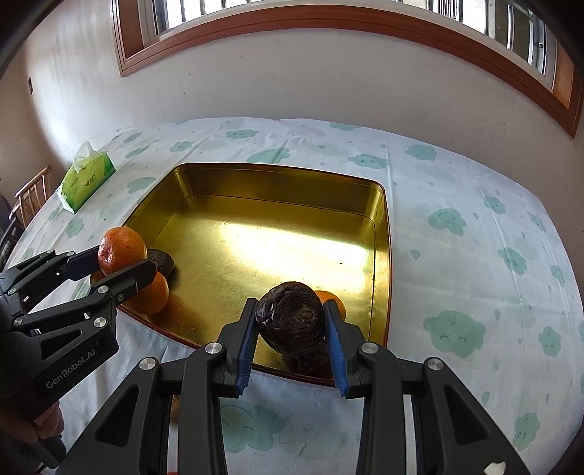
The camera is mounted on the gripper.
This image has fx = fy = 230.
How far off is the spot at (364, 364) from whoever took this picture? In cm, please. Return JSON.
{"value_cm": 7.1}
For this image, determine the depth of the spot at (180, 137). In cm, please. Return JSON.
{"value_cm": 41.3}
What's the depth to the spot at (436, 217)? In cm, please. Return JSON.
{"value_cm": 23.4}
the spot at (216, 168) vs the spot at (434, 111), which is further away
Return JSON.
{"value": "spot at (434, 111)"}
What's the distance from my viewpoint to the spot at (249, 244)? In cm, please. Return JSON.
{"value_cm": 21.8}
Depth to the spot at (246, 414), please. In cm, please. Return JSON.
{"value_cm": 12.5}
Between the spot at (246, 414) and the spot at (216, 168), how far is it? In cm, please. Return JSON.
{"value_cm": 23.9}
